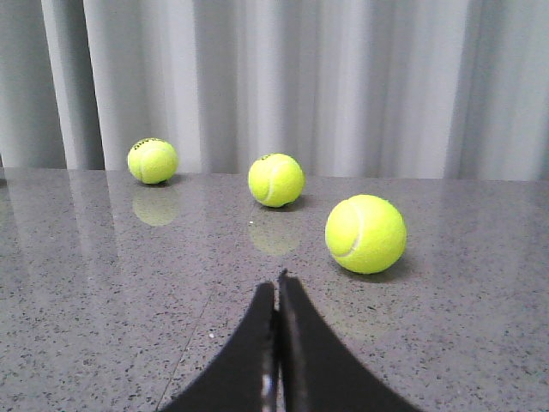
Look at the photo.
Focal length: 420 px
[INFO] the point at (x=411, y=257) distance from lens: 39 cm
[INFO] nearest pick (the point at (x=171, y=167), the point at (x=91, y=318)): The point at (x=91, y=318)
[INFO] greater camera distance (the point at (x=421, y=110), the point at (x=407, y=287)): The point at (x=421, y=110)
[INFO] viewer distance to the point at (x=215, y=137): 69 cm
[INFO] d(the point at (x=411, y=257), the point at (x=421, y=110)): 34 cm
